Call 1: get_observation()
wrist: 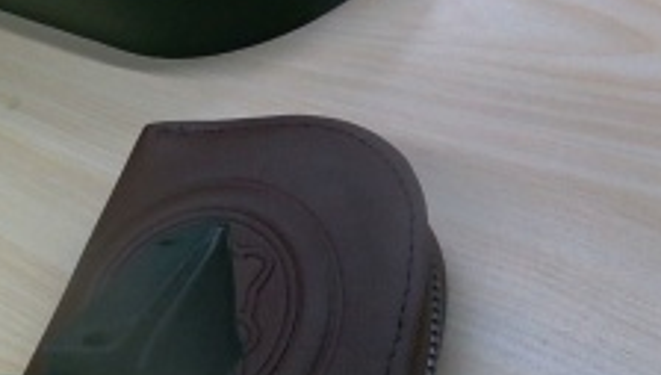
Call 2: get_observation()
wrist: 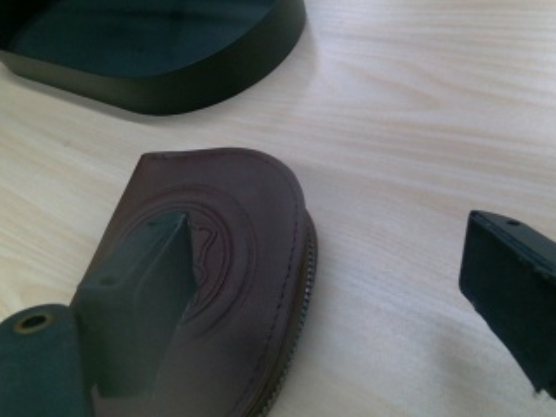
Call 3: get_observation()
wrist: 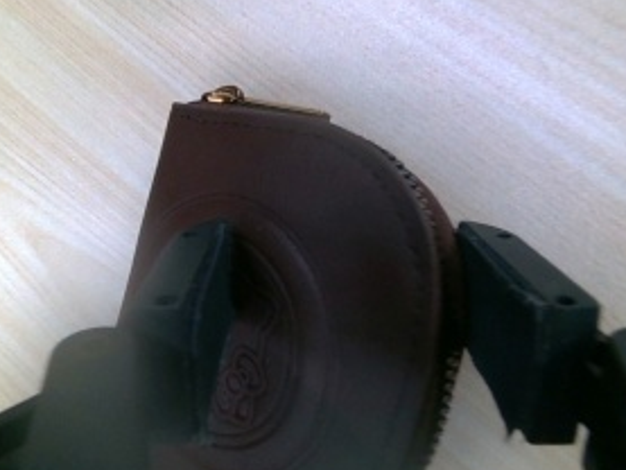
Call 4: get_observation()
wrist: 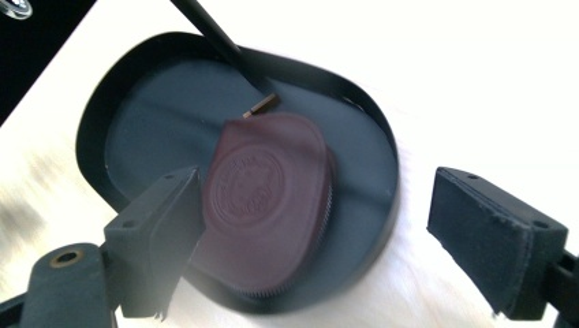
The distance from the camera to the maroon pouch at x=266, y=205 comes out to 17.2 cm.
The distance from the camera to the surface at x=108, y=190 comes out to 25.2 cm.
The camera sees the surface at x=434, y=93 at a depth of 18.4 cm.
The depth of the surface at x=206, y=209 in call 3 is 10.3 cm.
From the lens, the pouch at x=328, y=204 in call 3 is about 8.8 cm away.
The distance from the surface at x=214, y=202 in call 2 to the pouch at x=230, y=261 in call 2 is 2.6 cm.
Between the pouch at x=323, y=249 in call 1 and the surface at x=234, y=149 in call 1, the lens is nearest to the pouch at x=323, y=249 in call 1.
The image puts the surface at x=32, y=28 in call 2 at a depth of 35.6 cm.
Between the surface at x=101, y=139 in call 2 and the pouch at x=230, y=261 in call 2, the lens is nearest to the pouch at x=230, y=261 in call 2.
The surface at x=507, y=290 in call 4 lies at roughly 6.9 cm from the camera.
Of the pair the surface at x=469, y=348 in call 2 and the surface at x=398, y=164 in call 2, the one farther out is the surface at x=398, y=164 in call 2.
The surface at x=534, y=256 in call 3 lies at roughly 8.5 cm from the camera.
